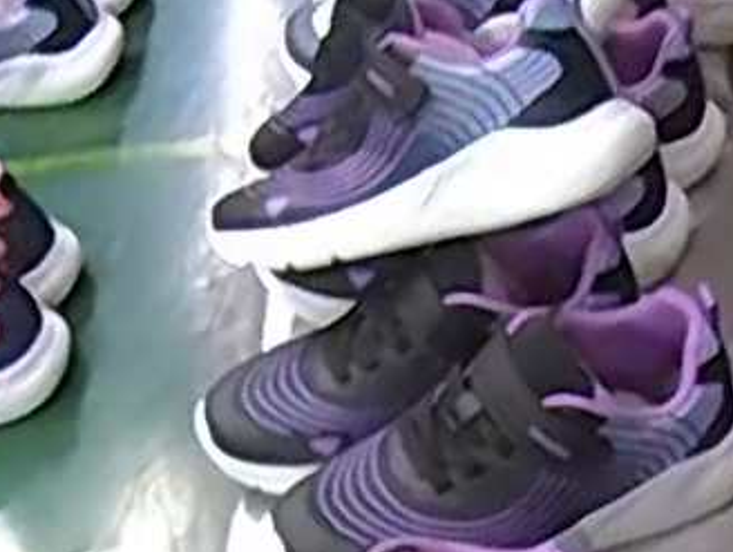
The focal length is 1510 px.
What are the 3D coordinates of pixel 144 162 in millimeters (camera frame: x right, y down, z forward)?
(-146, -75, 1012)

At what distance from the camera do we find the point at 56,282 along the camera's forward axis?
88.9cm

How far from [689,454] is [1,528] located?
35.5 centimetres

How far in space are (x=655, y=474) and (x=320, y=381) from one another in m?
0.164

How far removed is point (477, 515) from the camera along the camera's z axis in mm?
643

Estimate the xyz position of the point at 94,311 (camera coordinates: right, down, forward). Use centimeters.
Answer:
(-16.1, 2.2, 91.4)

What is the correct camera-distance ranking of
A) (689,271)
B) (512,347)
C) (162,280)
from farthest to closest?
(162,280) → (689,271) → (512,347)

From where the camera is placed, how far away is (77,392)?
86.3 centimetres

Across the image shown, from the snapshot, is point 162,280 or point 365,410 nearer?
point 365,410

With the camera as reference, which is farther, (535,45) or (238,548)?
(238,548)

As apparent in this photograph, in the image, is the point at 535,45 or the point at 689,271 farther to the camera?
the point at 689,271

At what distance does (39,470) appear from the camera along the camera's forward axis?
0.810 m

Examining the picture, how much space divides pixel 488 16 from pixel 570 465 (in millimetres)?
225

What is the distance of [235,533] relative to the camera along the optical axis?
0.742 m

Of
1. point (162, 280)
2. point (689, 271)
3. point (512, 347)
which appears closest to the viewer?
point (512, 347)

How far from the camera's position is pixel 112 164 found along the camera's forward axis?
1.007 m

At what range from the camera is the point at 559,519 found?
2.098 ft

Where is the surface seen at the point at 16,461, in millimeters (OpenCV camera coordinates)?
(-186, 99, 820)

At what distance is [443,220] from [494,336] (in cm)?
5.6

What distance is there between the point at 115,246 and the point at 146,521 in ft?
0.780

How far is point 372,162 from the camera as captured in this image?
2.242 feet

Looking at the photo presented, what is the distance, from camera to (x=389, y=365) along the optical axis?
692 millimetres

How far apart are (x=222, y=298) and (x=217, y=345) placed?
44 millimetres
